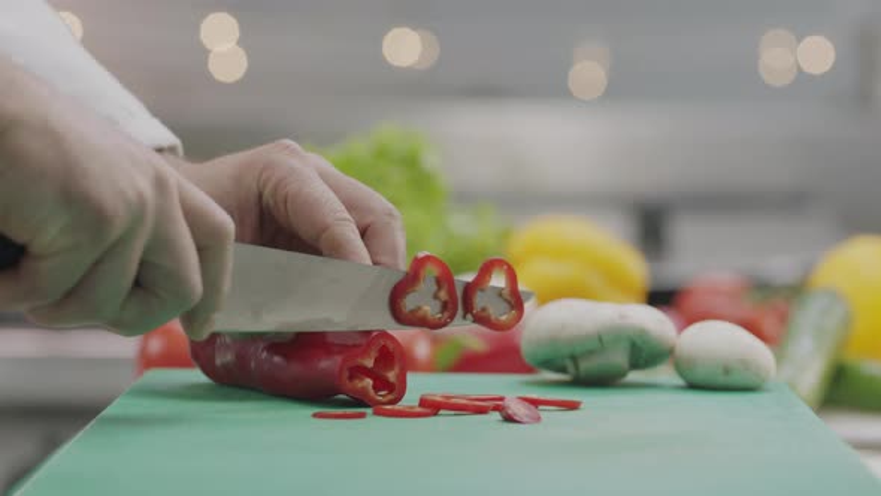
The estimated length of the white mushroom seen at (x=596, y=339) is 8.5 cm.
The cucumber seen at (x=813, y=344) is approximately 3.7 cm in width.
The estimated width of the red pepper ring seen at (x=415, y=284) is 3.5 cm.
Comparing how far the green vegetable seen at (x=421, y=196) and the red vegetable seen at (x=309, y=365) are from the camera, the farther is the green vegetable.
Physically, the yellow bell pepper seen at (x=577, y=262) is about 11.1 cm in length.
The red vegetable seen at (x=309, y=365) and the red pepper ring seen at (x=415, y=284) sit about 6.9 cm from each other.
